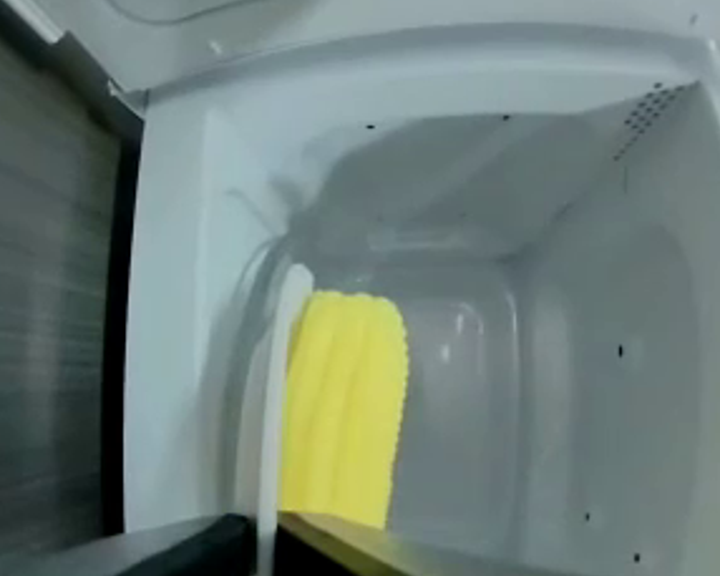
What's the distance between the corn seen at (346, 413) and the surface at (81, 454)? 0.093 meters
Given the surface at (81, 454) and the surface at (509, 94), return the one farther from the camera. the surface at (509, 94)
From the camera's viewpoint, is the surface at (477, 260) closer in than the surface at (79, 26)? no
